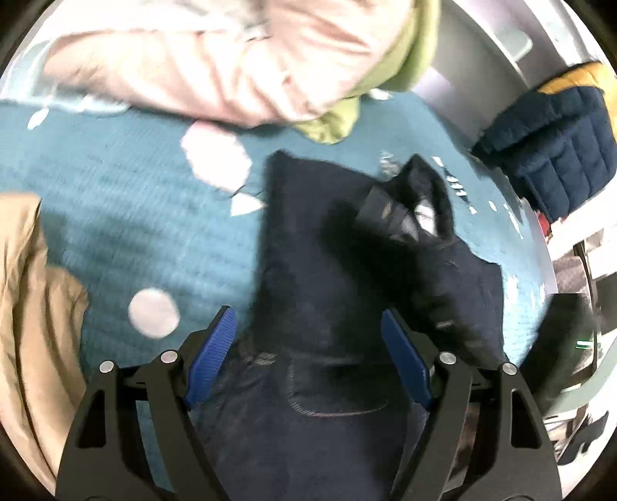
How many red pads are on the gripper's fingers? Two, but they're blue, not red.
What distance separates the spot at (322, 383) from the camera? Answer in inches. Roughly 7.1 inches.
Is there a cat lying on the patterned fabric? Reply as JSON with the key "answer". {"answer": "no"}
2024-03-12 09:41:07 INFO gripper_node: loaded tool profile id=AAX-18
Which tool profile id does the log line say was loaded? AAX-18
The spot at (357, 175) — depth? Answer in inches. Maybe 11.8 inches.
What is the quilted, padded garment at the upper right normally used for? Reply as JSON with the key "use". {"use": "keeping the wearer warm"}
